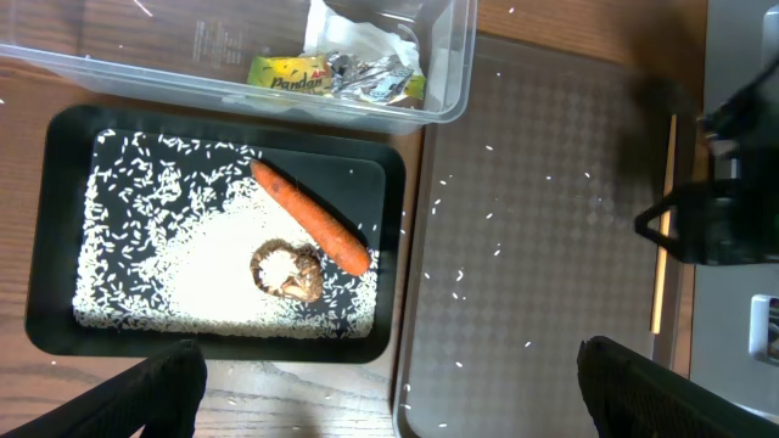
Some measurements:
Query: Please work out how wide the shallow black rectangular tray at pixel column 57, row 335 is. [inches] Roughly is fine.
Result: about 8 in
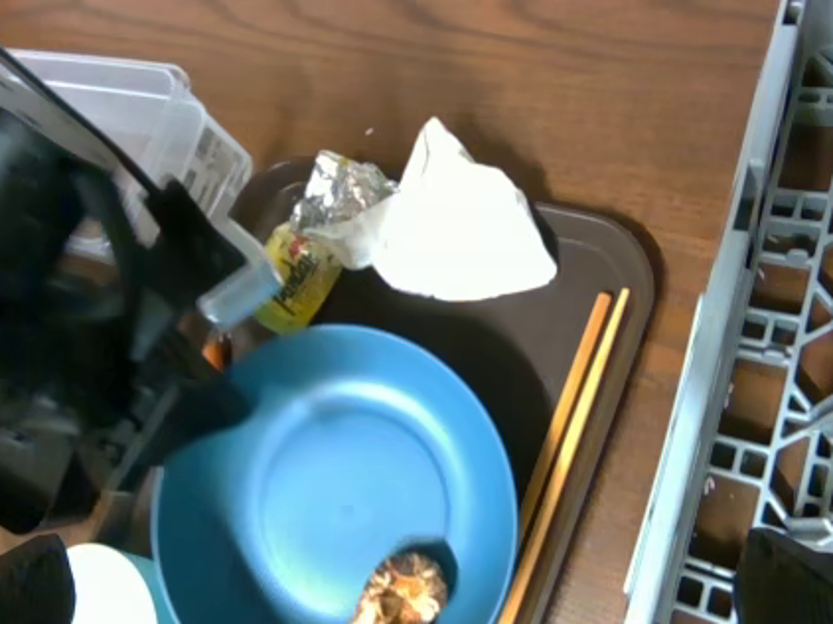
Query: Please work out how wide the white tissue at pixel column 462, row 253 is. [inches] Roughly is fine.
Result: about 4 in
